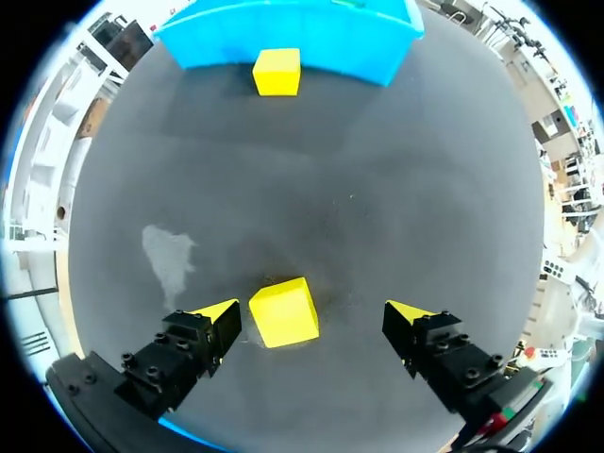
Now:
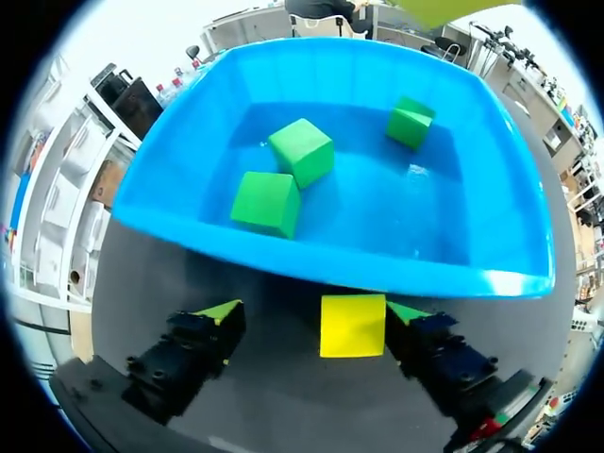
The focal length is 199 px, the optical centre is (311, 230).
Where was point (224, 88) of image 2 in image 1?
out of view
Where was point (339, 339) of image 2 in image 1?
[268, 62]
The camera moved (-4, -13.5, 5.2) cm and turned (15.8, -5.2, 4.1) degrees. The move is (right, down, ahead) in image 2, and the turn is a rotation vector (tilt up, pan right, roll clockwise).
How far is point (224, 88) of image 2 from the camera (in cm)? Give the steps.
In image 1: out of view, so can't triangulate
Depth by eye: about 12.2 cm
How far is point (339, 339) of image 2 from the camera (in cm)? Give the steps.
In image 1: (268, 62)
Lens distortion: too large to triangulate
Depth by eye: about 8.1 cm
